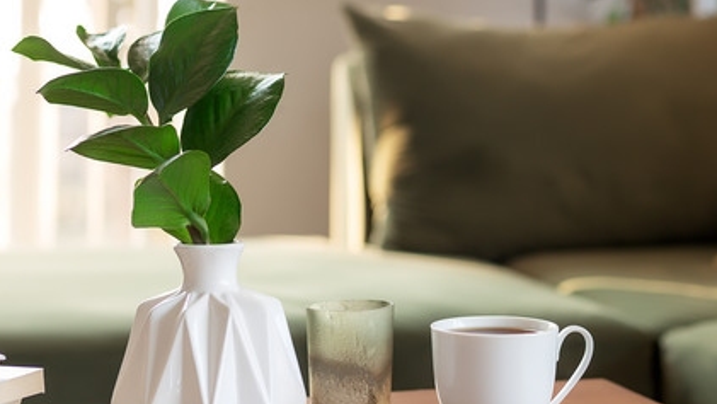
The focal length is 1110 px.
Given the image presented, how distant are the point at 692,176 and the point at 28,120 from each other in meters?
1.77

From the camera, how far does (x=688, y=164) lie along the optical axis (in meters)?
1.98

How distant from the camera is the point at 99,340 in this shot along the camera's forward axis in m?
1.24

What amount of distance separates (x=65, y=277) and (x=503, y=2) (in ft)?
6.21

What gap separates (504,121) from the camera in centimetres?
195

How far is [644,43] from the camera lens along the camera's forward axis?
6.73 ft

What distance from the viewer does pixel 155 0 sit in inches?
118

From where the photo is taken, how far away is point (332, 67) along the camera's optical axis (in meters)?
3.00

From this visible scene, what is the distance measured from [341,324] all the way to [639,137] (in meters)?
1.30

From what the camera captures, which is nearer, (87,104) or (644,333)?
(87,104)

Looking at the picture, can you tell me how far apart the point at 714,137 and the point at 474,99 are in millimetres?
454

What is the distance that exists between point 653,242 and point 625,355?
691 millimetres

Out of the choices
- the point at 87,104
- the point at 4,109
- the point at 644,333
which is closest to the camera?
the point at 87,104

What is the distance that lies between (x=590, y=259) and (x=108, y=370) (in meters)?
0.91

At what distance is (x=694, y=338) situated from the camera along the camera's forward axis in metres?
1.32

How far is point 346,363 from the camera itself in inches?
31.6

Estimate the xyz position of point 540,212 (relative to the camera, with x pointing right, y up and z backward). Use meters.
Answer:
(0.32, -0.02, -1.95)

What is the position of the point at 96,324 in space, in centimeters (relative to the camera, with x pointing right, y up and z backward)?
(-29, -14, -126)

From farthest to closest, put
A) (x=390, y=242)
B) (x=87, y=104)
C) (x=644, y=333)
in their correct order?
(x=390, y=242)
(x=644, y=333)
(x=87, y=104)

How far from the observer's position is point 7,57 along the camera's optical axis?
9.63 ft

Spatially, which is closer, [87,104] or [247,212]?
[87,104]

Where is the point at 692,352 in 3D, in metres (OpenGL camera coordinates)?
(0.40, -0.18, -1.30)

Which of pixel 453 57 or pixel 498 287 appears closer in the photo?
pixel 498 287
